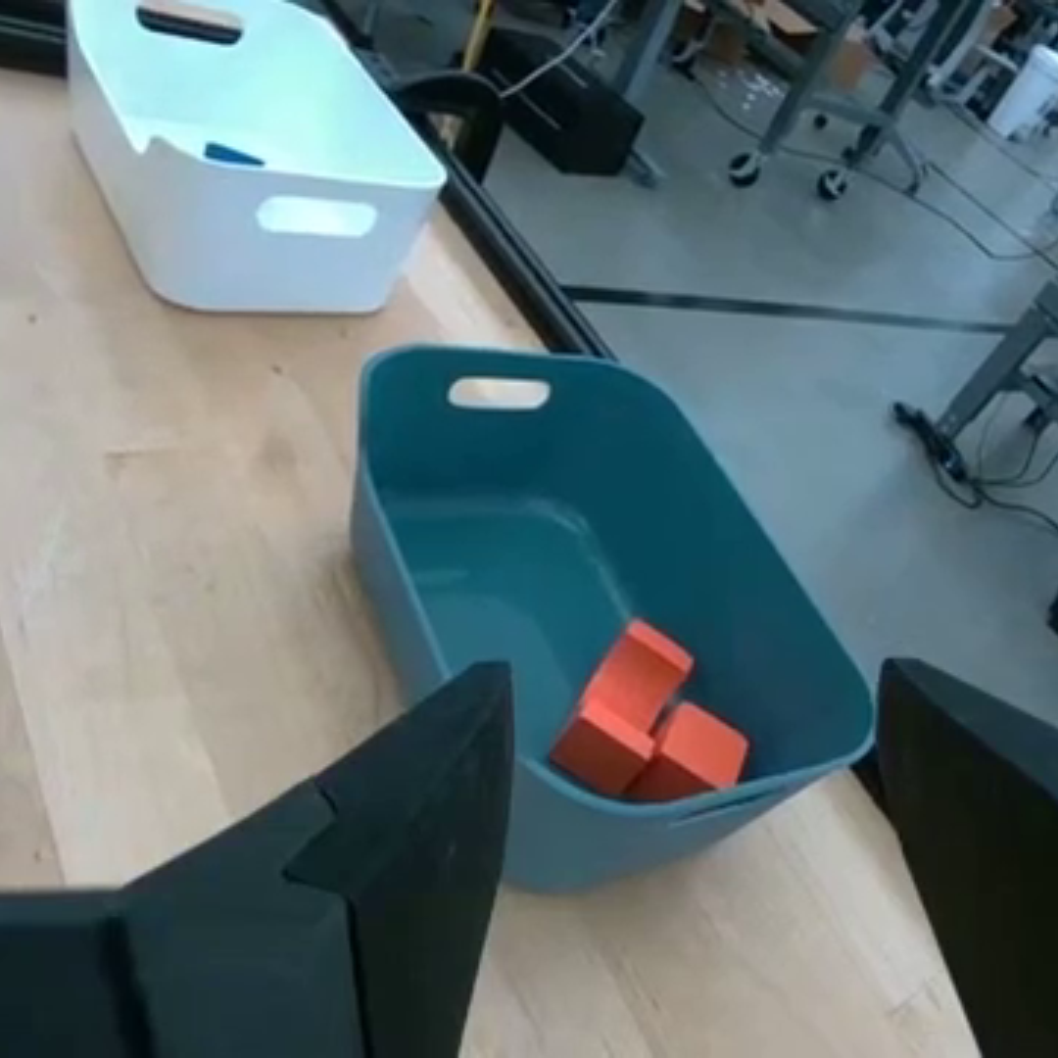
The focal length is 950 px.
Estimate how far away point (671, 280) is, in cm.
269.0
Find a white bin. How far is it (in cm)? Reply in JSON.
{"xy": [280, 230], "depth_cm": 42.6}
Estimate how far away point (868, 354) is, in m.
2.952
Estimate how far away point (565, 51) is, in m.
3.018
